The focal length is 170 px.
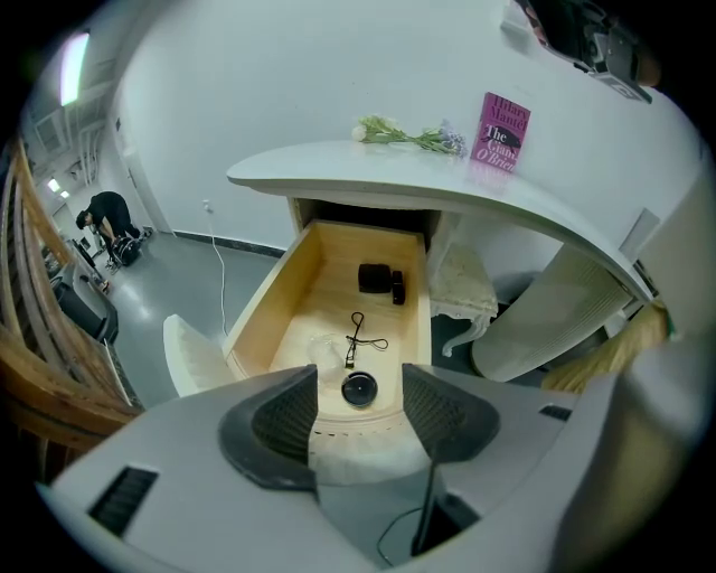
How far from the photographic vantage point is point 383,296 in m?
0.329

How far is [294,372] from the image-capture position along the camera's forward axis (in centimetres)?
8.0

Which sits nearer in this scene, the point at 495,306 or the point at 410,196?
the point at 410,196

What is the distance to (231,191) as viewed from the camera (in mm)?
875

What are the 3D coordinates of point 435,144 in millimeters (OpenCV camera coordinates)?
(226, -409, 379)

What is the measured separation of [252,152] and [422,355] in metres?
1.103

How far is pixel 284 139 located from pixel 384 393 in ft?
3.194

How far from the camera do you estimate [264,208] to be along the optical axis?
91.3 centimetres

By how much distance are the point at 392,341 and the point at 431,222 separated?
0.225 m

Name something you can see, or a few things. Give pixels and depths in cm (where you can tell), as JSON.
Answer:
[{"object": "white seat", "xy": [191, 353]}, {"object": "eyelash curler", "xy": [358, 335], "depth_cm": 27.6}, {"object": "black box", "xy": [375, 276], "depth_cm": 34.0}, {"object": "wooden drawer", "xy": [281, 303], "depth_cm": 25.3}, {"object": "round black compact", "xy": [358, 388]}]

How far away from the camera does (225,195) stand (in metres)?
0.903

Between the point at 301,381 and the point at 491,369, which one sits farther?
the point at 491,369

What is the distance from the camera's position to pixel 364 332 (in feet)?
0.915

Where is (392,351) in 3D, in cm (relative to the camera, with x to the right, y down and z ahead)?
(5.5, 10.6, 25.5)

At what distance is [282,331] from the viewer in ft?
0.878

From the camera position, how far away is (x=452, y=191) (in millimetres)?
115

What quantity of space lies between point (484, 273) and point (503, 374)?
0.478 m

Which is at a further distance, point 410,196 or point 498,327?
point 498,327
